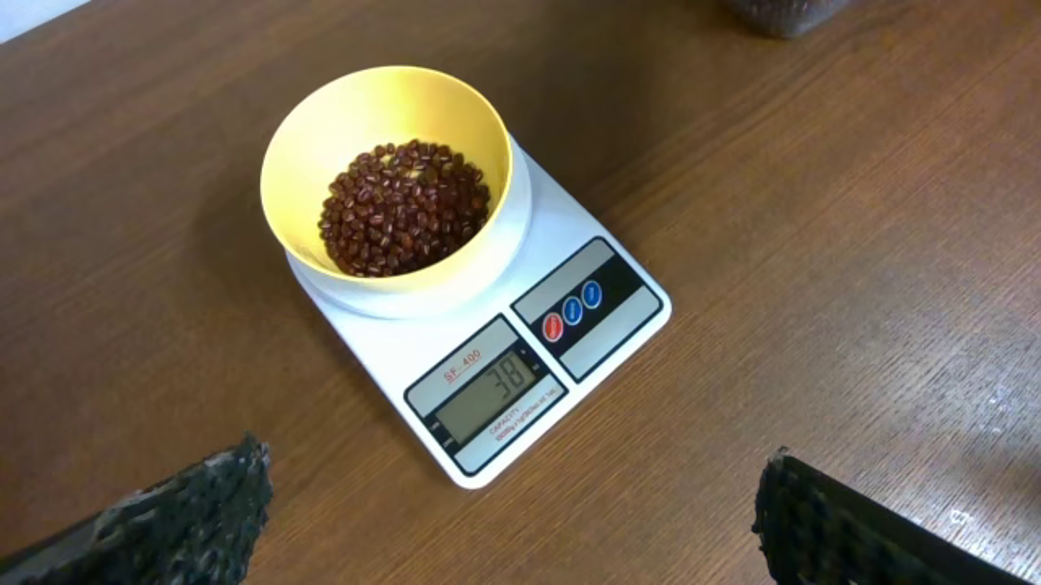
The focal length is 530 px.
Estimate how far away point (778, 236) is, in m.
0.328
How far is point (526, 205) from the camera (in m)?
0.300
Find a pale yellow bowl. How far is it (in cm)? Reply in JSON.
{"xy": [387, 104], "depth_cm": 28.7}
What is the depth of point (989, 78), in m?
0.373
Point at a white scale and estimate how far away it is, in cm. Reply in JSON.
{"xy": [485, 368], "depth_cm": 27.9}
